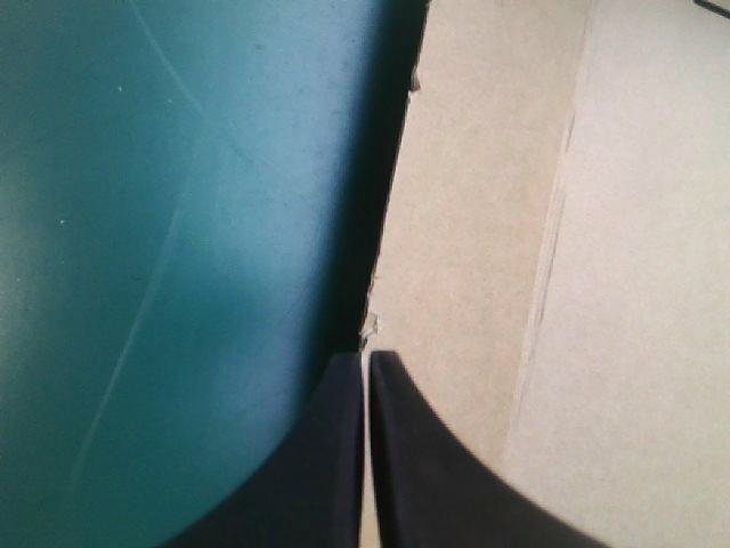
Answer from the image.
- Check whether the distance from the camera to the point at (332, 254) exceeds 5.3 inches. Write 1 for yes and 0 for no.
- 1
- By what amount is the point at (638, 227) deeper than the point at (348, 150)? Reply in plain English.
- 1.8 inches behind.
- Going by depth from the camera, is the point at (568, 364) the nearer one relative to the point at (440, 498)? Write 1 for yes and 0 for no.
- 0
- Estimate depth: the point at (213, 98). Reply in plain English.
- Roughly 8.6 inches from the viewpoint.
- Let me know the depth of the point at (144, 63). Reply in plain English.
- Estimated at 8.3 inches.
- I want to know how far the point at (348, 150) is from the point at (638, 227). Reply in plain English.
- Approximately 6.0 inches.
